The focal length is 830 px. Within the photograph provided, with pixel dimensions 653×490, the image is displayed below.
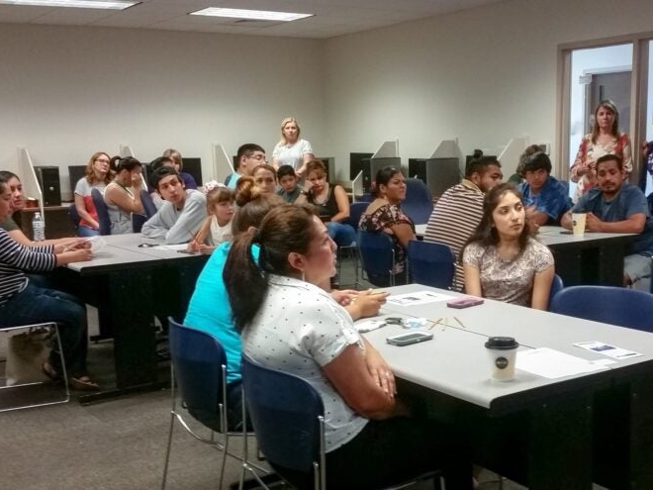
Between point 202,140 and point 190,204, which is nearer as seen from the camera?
point 190,204

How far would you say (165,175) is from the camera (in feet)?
18.3

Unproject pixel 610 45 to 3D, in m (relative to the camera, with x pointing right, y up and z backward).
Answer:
(2.55, 1.80, -7.31)

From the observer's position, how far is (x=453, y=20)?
355 inches

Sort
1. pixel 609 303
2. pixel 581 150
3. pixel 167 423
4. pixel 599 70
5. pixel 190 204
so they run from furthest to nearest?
pixel 599 70, pixel 581 150, pixel 190 204, pixel 167 423, pixel 609 303

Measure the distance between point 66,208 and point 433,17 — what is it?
4.54 metres

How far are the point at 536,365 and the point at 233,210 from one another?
2807mm

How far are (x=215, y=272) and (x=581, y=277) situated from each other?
2.98 metres

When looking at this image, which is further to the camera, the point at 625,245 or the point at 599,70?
the point at 599,70

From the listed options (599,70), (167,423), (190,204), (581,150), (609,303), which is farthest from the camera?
(599,70)

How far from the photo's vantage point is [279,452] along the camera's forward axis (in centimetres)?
227

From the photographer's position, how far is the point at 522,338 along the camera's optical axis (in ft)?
8.51

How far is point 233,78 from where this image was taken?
10719mm

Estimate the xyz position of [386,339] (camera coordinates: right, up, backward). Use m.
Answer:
(0.19, -0.30, -2.65)

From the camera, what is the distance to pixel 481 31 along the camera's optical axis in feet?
28.5

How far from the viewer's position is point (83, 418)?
4.32m

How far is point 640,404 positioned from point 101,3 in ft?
23.8

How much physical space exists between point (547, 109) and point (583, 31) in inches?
33.1

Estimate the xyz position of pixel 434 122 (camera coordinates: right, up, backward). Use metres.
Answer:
(1.25, 1.42, -9.56)

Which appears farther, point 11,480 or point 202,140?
point 202,140

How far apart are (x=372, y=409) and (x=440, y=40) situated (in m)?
7.62

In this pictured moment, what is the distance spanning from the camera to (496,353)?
2.11 metres

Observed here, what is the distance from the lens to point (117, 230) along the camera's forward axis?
6808 millimetres
